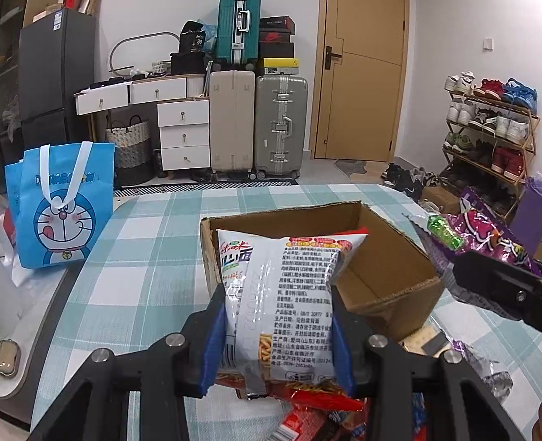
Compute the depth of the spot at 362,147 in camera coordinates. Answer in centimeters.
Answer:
Approx. 267.1 cm.
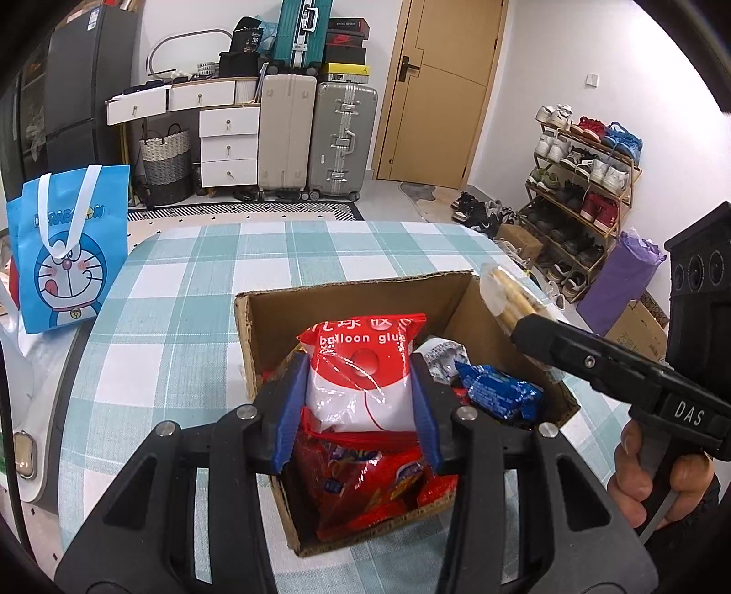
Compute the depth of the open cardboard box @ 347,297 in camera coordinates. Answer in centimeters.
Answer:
Approx. 23.2 cm.
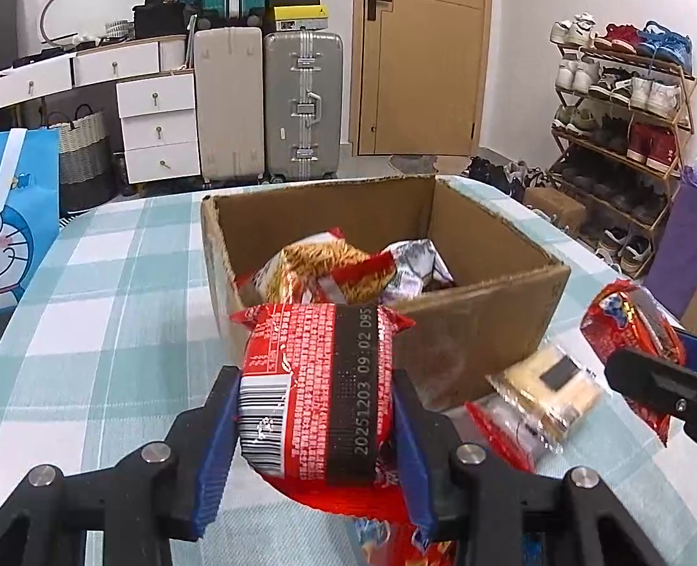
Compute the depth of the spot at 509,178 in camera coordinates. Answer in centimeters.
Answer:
Approx. 205.4 cm.
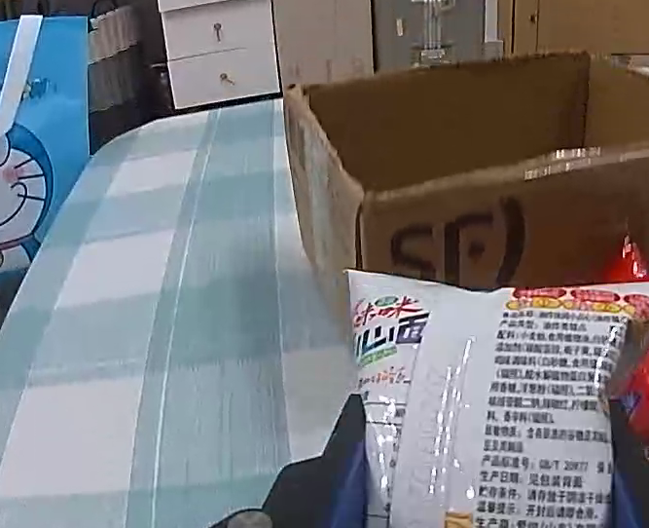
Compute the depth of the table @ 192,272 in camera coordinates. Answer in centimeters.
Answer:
Approx. 43.3 cm.
